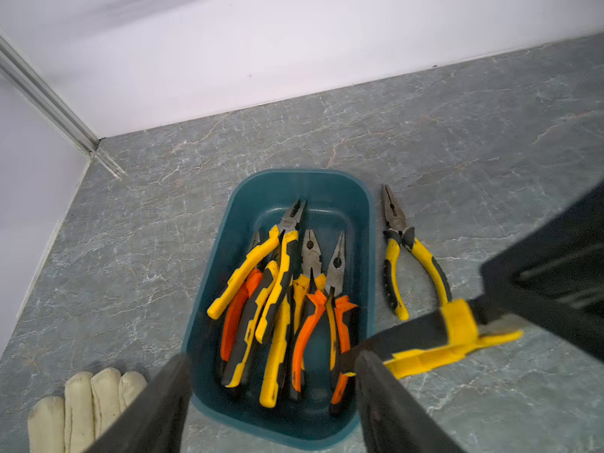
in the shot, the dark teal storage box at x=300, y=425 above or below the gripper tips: Below
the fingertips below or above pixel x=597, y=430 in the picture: Above
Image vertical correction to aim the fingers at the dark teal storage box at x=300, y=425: Down
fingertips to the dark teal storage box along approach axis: 59 millimetres
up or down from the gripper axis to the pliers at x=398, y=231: Down
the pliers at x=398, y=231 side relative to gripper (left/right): Right
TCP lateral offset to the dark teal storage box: 28 millimetres to the right
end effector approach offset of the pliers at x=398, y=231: 201 millimetres
